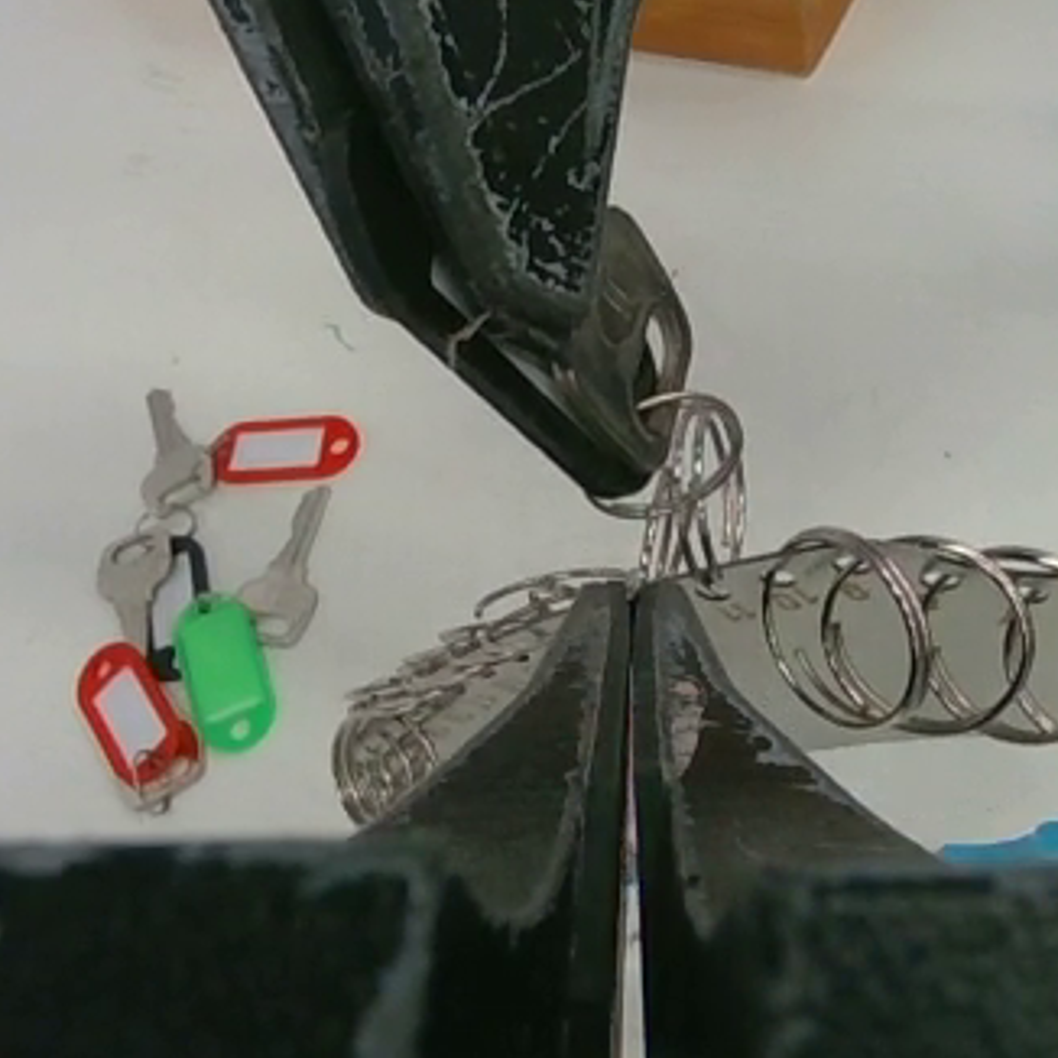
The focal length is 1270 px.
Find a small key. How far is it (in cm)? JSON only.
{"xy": [137, 559], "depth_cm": 38.1}
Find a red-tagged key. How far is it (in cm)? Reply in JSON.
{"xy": [303, 446], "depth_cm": 39.5}
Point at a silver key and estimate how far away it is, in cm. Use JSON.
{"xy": [277, 595], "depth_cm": 36.5}
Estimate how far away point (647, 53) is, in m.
0.471
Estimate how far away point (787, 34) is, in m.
0.436
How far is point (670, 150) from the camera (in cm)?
44.1
